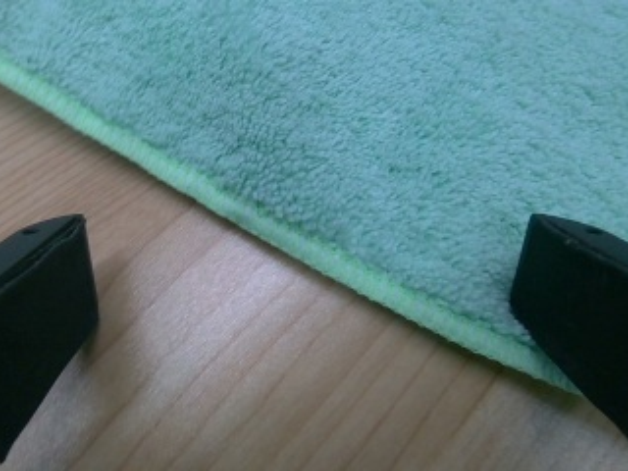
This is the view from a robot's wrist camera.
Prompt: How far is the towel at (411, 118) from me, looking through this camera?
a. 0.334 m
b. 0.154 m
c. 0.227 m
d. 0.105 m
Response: d. 0.105 m

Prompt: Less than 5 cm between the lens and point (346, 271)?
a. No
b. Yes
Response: a. No

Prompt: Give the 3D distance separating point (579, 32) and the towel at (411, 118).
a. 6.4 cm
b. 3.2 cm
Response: a. 6.4 cm

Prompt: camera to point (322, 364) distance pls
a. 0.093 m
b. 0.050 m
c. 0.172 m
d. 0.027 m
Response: a. 0.093 m

